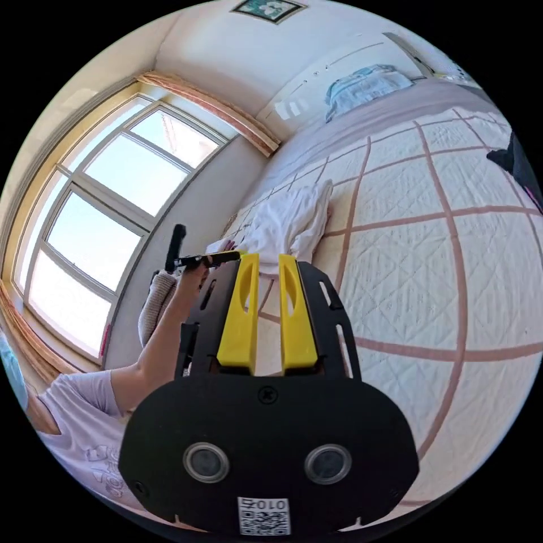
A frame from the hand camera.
Give the depth of the point at 410,227 relative to the camera. (Unit: cm) Just the number.

20.4

Give the depth of the point at 238,167 relative to the camera. (Unit: cm) Just the number.

147.6

Give the depth of the point at 197,324 relative to the camera. (Unit: cm) Just the number.

7.3

Give the depth of the point at 238,203 relative to the camera. (Unit: cm) Just the number.

146.4

Give the depth of the point at 245,210 relative to the camera. (Unit: cm) Just the number.

113.3

Give the depth of the point at 160,264 relative to the camera. (Unit: cm) Just the number.

113.9

